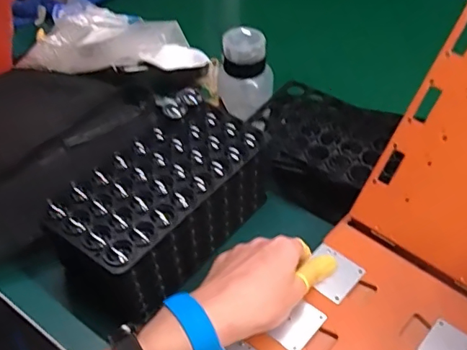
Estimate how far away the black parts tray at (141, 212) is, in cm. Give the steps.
Edges: (79, 288), (255, 127)
True size ≈ 22.3 cm
Size in the image = √((255 − 79)² + (288 − 127)²) = 239 px
Focal length ≈ 500 px
Distance = focal length × true size / size in the image = 500 × 22.3 / 239 = 46.7 cm
